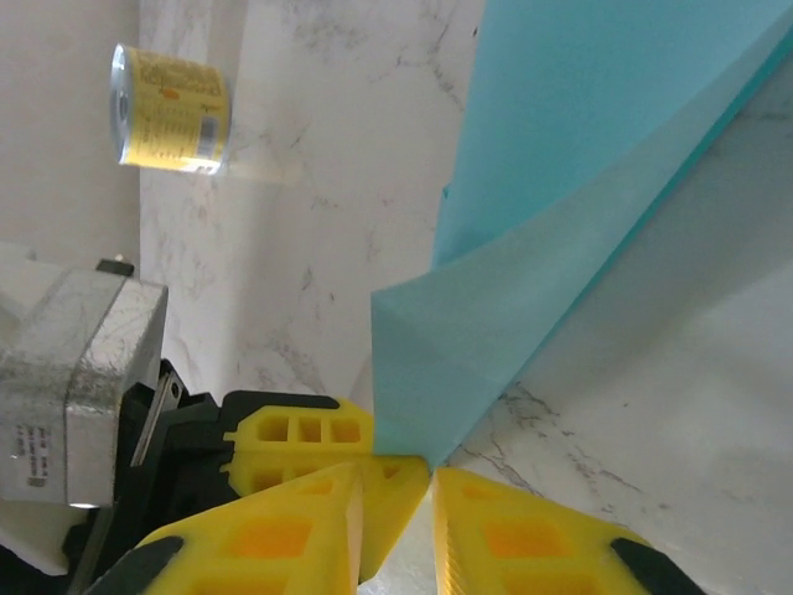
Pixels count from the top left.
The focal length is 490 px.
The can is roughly 0.08 m across.
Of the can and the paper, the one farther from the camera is the can.
